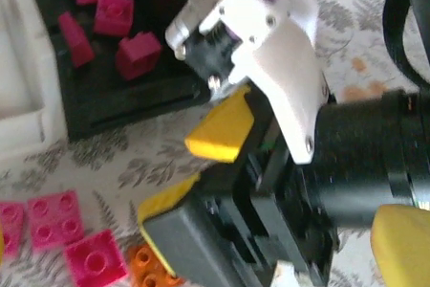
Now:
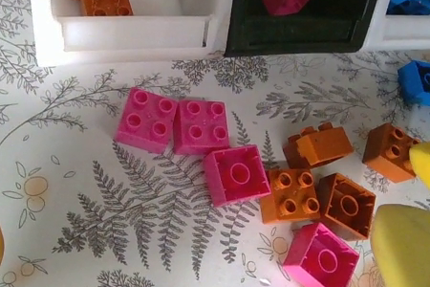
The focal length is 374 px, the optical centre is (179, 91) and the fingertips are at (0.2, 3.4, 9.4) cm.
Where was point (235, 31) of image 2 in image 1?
[71, 118]
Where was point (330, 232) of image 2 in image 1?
out of view
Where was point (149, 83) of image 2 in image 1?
out of view
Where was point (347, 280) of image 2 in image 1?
out of view
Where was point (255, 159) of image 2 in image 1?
[111, 243]
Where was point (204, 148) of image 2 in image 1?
[58, 244]
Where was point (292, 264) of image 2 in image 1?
out of view
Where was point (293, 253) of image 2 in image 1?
out of view
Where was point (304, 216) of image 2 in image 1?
out of view
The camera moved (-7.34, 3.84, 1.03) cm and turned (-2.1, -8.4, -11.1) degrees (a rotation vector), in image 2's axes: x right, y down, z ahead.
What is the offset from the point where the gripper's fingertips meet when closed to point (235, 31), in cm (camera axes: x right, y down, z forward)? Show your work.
Match in image 1: (71, 118)
Lens distortion: small
Corrected for the turn = (71, 118) rotated by (2.1, 8.4, 11.1) degrees = (126, 88)
Disparity in x = 126 - 235 = -109 px
Pixels from centre = 126 - 179 = -53 px
Depth = (focal length * move right - pixels from centre * move ahead) / disparity = (374 * (-7.34) - (-53) * 1.03) / (-109) = (-2745.16 - (-54.59)) / (-109) = -2690.57 / (-109) = 24.7 cm
Right of the camera = (x - centre x) * depth / focal length = (235 - 179) * 24.7 / 374 = 3.7 cm
Down from the camera = (y - centre y) * depth / focal length = (31 - 91) * 24.7 / 374 = -4.0 cm
From the fingertips = (right, down, depth) - fingertips = (3.7, -4.0, 24.7) - (0.2, 3.4, 9.4) = (3.5, -7.4, 15.3) cm
Between the fingers? no
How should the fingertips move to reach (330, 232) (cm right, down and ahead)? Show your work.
Match in image 1: out of view, so can't triangulate
Depth ~ 22.4 cm
Right of the camera ~ 9.2 cm
Down from the camera ~ 8.6 cm
From the fingertips = (right, down, depth) - fingertips = (9.2, 8.6, 22.4) - (0.2, 3.4, 9.4) = (9.0, 5.2, 13.0) cm
Between the fingers? no
